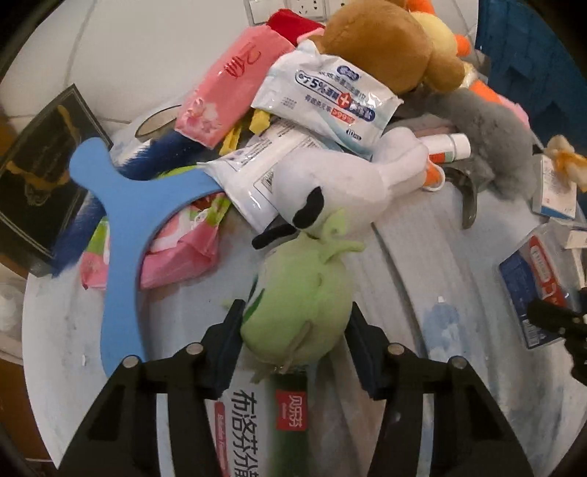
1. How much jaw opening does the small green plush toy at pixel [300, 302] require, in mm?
43mm
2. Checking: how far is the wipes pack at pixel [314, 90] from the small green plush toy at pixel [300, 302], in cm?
14.7cm
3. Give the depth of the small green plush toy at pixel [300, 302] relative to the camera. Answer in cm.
8.5cm
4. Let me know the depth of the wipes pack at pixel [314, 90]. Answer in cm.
13.6cm
